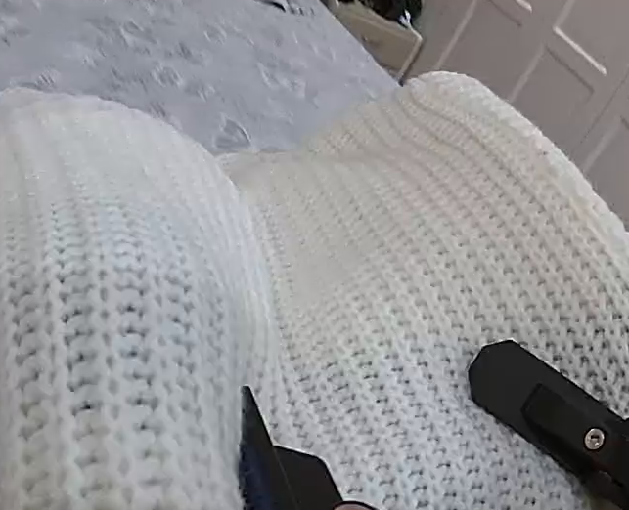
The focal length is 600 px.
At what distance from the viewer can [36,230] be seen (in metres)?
0.104

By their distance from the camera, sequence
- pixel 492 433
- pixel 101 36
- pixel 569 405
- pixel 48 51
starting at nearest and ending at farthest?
1. pixel 569 405
2. pixel 492 433
3. pixel 48 51
4. pixel 101 36

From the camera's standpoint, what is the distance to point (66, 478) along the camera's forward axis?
8.1 centimetres

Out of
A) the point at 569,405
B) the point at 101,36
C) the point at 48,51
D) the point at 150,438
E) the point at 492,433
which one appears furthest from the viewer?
the point at 101,36

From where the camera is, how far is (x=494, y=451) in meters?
0.161

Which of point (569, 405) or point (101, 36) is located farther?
point (101, 36)

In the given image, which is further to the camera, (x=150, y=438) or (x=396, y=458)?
(x=396, y=458)

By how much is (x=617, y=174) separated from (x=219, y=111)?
1.302 m

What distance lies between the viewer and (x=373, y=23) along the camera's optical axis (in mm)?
2188

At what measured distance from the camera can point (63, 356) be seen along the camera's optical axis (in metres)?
0.092

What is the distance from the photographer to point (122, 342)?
9.6 centimetres

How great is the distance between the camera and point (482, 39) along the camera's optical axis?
214.2 centimetres

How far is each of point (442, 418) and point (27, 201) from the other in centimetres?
12.3

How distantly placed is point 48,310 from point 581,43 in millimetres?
2048

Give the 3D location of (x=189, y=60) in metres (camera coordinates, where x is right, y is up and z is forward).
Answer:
(-0.219, 0.362, 1.058)

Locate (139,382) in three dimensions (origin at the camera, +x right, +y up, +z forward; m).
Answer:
(-0.028, -0.021, 0.094)

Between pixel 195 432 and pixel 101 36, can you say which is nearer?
pixel 195 432

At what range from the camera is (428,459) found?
0.518ft

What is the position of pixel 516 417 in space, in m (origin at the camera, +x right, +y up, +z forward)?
(0.056, -0.042, 0.152)

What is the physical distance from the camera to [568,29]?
1814 mm

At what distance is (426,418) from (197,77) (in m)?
0.947

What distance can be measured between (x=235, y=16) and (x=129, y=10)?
0.320m
